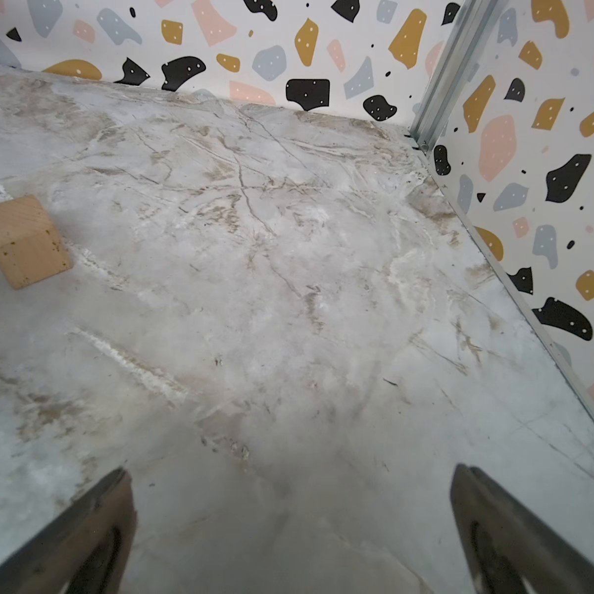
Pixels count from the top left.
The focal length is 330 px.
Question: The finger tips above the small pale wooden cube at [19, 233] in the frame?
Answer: No.

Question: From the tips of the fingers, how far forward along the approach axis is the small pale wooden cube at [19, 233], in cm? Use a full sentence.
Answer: Moving straight along its axis, the tool tip reaches the level of the small pale wooden cube at [19, 233] after 9.6 centimetres.

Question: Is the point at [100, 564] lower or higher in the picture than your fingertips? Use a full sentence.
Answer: The point at [100, 564] is lower in the picture.

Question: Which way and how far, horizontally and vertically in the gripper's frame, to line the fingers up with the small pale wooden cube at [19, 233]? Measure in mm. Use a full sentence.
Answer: In gripper coordinates, pointing the fingers straight at the small pale wooden cube at [19, 233] calls for a shift of 139 millimetres to the left and 40 millimetres up.

